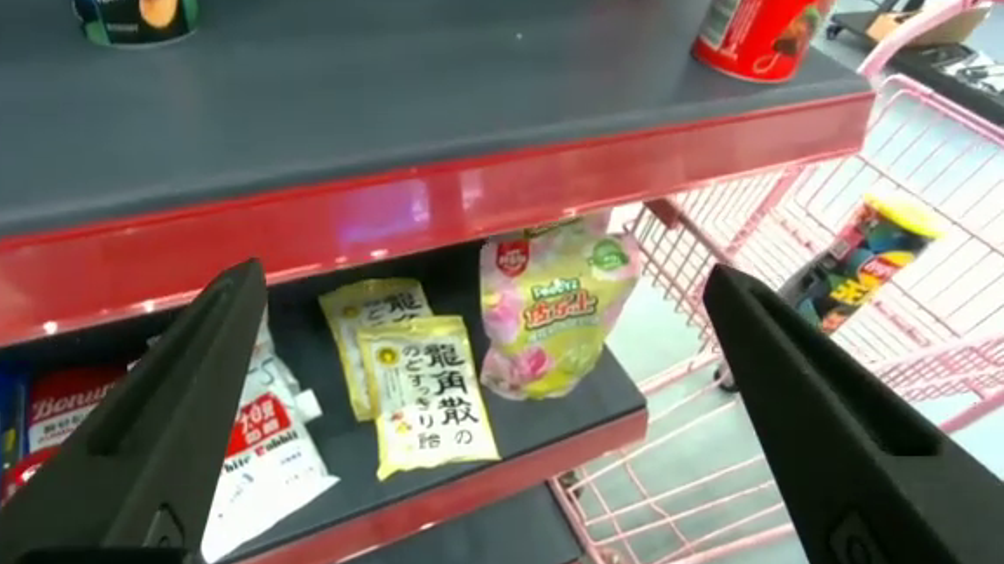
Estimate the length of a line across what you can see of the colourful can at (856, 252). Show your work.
Real size ≈ 5.9 cm
Opposite edges: (839, 235), (886, 282)
Size in the image = √((886 − 839)² + (282 − 235)²) = 66 px
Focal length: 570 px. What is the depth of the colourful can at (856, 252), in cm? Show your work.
Distance from the camera = focal length × real size ÷ size in the image = 570 × 5.9 ÷ 66 = 51.0 cm
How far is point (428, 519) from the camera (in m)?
0.61
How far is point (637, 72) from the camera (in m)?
0.34
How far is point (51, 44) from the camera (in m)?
0.32
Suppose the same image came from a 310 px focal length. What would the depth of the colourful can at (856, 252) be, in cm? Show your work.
Distance from the camera = focal length × real size ÷ size in the image = 310 × 5.9 ÷ 66 = 27.7 cm
